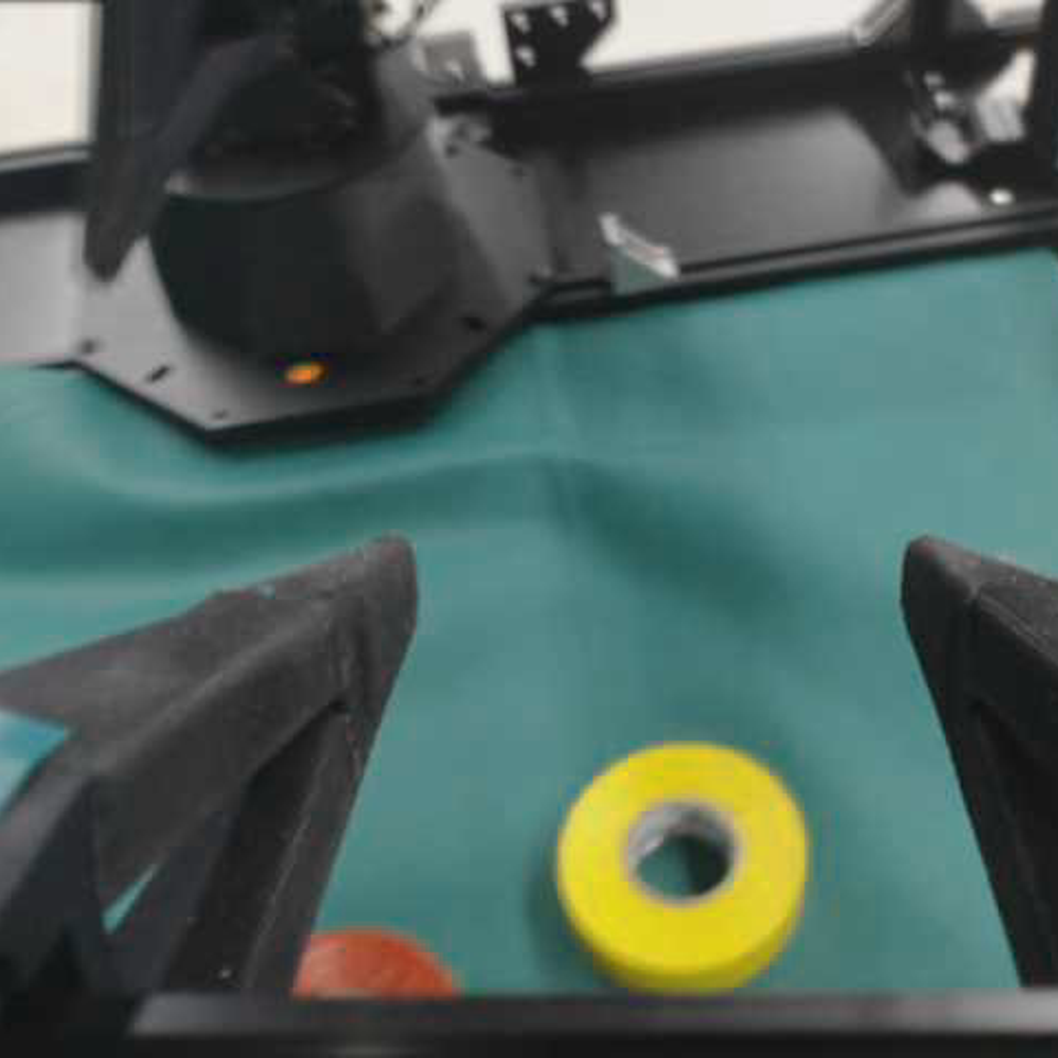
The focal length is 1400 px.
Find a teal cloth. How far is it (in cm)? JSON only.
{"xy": [660, 512], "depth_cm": 53.6}
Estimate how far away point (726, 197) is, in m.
0.680
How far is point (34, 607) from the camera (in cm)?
52.1
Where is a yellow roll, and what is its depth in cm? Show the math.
Pixel: (655, 942)
Edge pixels: (556, 868), (805, 868)
Apparent span = 805 - 556 = 249 px
True span ≈ 7.5 cm
Distance from the camera = focal length · true span / apparent span = 1400 · 7.5 / 249 = 42.2 cm
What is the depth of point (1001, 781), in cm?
13.7
